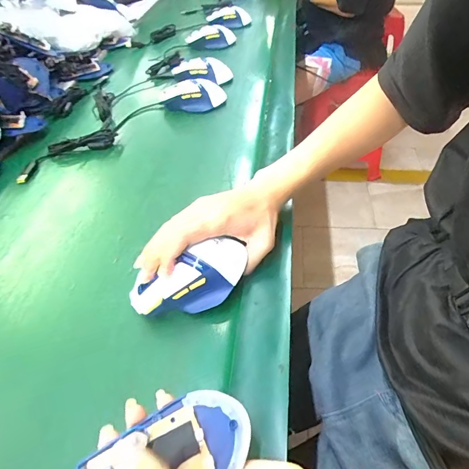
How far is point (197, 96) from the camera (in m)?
0.626
